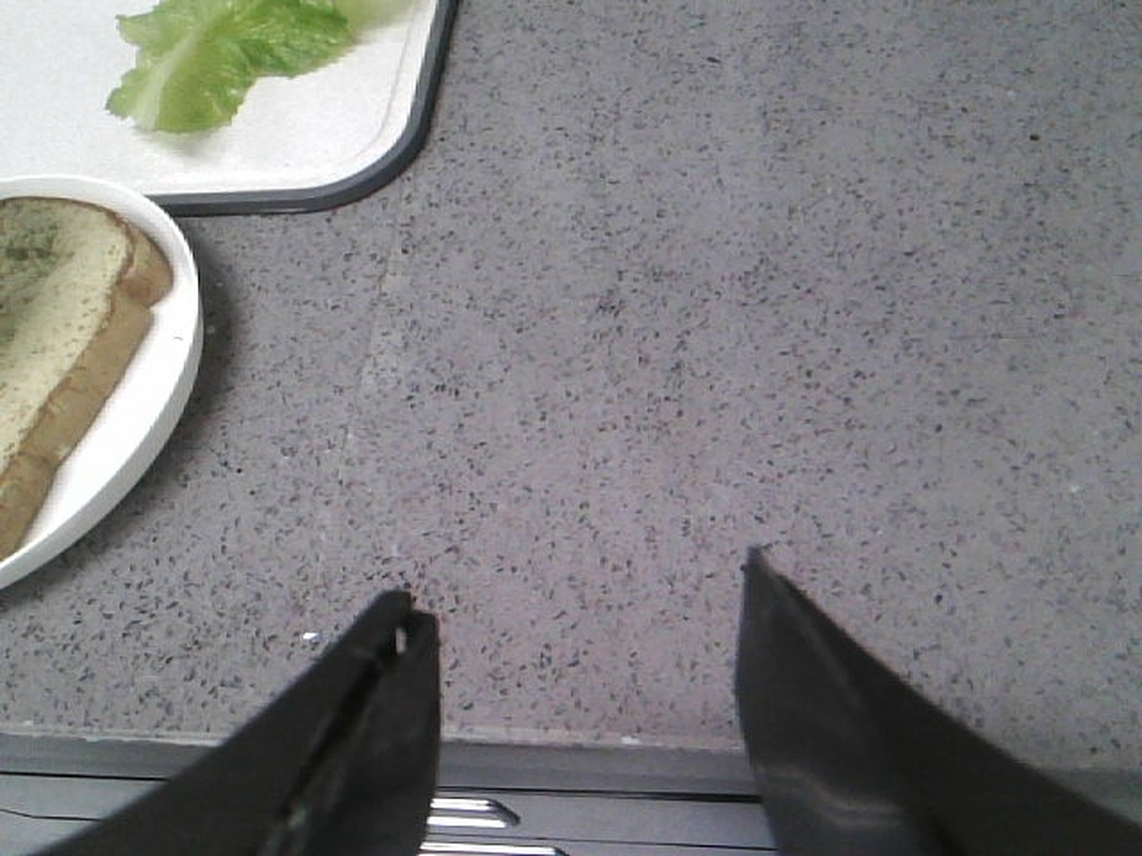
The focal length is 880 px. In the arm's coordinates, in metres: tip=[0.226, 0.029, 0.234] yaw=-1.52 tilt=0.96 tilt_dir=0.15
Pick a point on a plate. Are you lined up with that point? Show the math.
Plate: pixel (132, 427)
Where the gripper would land if lowered straight down: (665, 818)
Error right in the image: about -0.165 m
Error up in the image: about 0.123 m
Image right, in the arm's axes = (cos(yaw), sin(yaw)) = (cos(-1.52), sin(-1.52)) = (0.051, -0.999)
Image up, in the arm's axes = (-sin(yaw), cos(yaw)) = (0.999, 0.051)
Move = error right * image right + error up * image up = -0.165 * (0.051, -0.999) + 0.123 * (0.999, 0.051) = (0.114, 0.171) m
Target = tip + move = (0.226, 0.029) + (0.114, 0.171) = (0.340, 0.200) m
Length of the move = sqrt(0.114^2 + 0.171^2) = 0.206 m
Lined up (within 0.02 m)? 0.206 >= 0.02, so no
